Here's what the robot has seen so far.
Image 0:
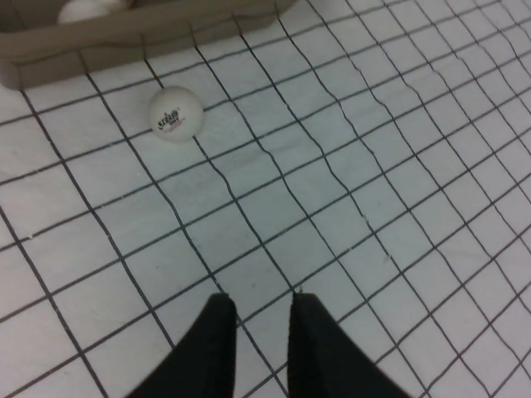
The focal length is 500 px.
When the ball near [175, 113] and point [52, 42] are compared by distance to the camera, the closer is point [52, 42].
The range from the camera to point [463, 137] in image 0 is 50 centimetres.
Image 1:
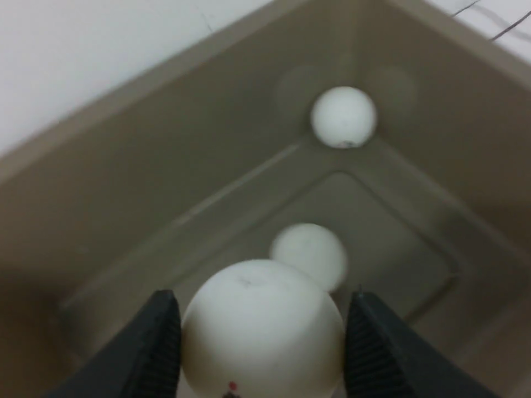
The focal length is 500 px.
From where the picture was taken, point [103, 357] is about 8 centimetres away.
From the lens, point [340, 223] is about 30 centimetres away.
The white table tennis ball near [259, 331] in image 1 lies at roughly 11 centimetres from the camera.
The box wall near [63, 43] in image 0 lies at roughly 28 centimetres from the camera.
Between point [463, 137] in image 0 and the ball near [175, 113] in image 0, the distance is 30 centimetres.
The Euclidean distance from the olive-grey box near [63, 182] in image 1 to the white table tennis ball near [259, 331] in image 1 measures 16 centimetres.
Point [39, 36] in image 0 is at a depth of 28 centimetres.
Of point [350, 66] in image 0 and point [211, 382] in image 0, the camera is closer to point [211, 382] in image 0.
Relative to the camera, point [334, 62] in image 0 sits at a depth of 47 centimetres.
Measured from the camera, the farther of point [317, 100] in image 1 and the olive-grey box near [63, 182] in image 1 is point [317, 100] in image 1.
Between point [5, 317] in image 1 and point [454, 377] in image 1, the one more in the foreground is point [454, 377] in image 1.
